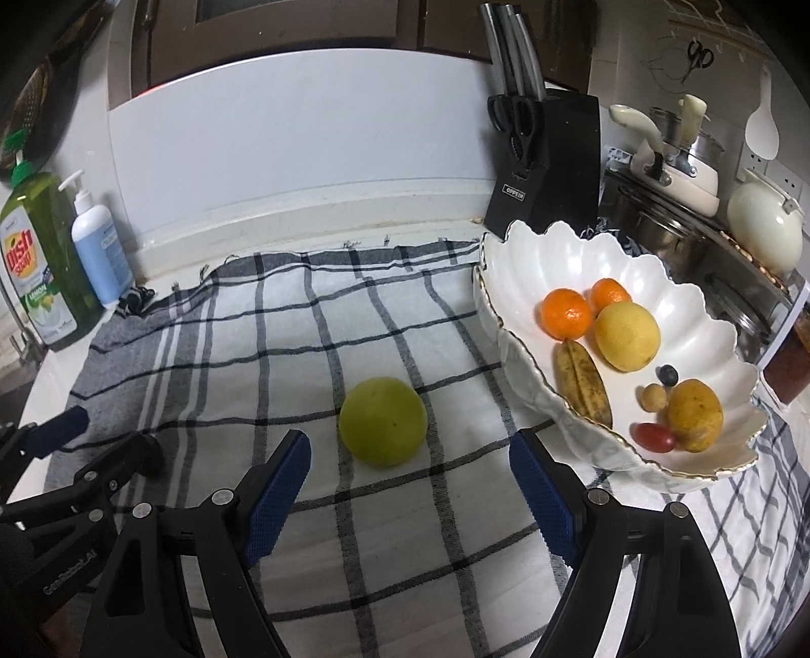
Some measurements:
If crop_x is updated from the green round fruit @ (382, 421)'s center x to the black knife block @ (547, 162)'s center x, does the crop move toward the left or right?
Answer:
Right.
Moving from the green round fruit @ (382, 421) to the black knife block @ (547, 162), does the horizontal pixel coordinate increase?
Answer:
Yes.
